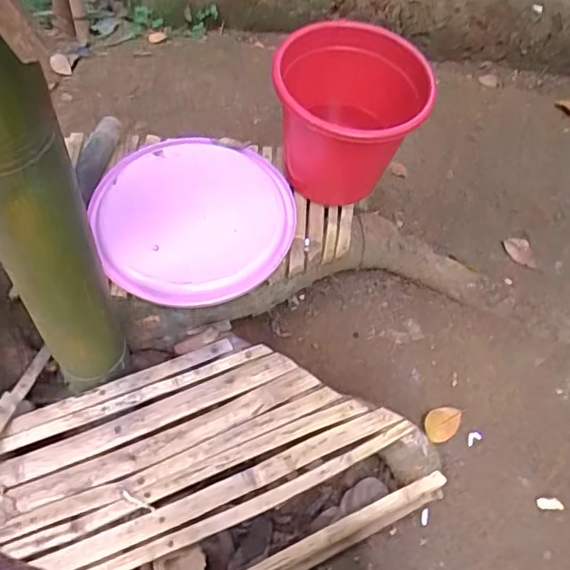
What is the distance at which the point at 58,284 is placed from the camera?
29.46 inches

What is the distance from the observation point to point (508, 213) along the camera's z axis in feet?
4.961

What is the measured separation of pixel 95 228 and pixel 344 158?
1.576 feet

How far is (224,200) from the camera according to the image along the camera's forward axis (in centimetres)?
112.3

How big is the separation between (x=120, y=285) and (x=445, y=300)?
2.413ft

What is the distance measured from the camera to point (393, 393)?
1214 millimetres

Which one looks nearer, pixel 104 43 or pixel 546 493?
pixel 546 493

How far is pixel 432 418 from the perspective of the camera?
1203mm

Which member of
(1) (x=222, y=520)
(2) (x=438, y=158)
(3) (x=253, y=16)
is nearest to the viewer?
(1) (x=222, y=520)

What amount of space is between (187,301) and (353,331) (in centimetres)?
42.9

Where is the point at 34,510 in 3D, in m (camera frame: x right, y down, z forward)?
(-0.376, 0.339, 0.850)

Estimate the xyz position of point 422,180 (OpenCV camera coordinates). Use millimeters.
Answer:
(379, -287, 1562)

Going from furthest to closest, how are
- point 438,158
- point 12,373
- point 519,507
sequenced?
point 438,158 → point 519,507 → point 12,373

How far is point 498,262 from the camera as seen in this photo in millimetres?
1431

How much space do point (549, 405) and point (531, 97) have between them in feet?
3.687

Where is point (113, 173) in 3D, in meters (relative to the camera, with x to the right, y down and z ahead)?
(-0.335, -0.219, 1.111)

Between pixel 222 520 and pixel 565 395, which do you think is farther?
pixel 565 395

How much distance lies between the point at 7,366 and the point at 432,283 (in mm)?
907

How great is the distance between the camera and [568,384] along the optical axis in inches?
50.39

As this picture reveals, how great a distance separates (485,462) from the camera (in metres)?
1.188

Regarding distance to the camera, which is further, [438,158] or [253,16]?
[253,16]

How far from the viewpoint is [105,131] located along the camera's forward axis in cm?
116.0

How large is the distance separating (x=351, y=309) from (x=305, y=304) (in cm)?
11.4
